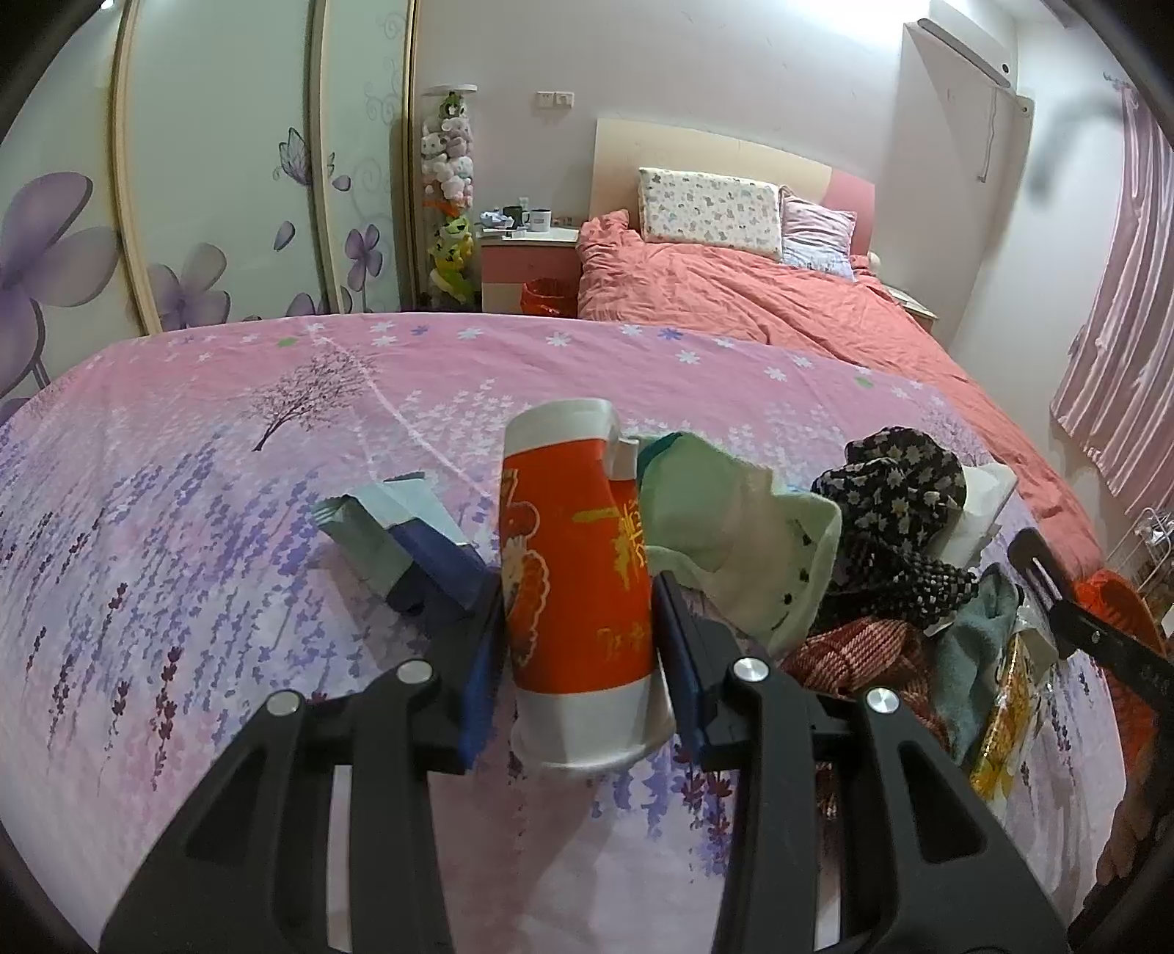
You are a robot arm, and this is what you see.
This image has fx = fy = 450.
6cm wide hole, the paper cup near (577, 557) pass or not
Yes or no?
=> Yes.
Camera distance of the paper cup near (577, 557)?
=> Approx. 10cm.
